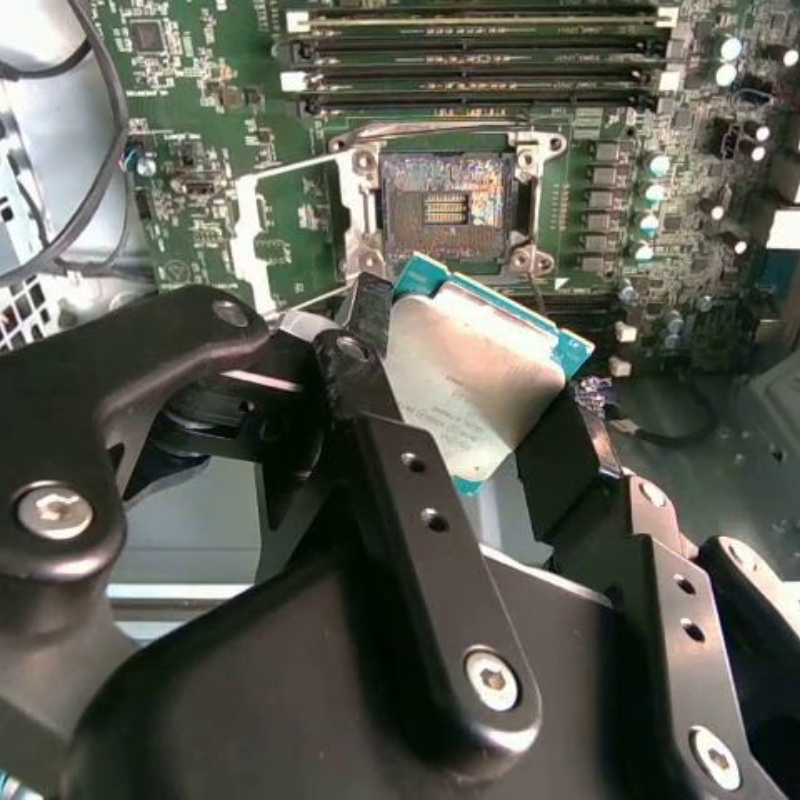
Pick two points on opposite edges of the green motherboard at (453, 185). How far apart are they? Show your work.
Physical size ≈ 28.2 cm
Edge pixels: (137, 185), (762, 185)
Size in the image = 762 − 137 = 625 px
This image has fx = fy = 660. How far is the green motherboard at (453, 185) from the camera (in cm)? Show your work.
Distance = focal length × physical size ÷ size in the image = 660 × 28.2 ÷ 625 = 29.8 cm
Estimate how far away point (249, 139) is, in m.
0.29
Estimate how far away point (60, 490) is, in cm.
6.4
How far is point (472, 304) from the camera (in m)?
0.14
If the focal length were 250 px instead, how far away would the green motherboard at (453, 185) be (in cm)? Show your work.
Distance = focal length × physical size ÷ size in the image = 250 × 28.2 ÷ 625 = 11.3 cm
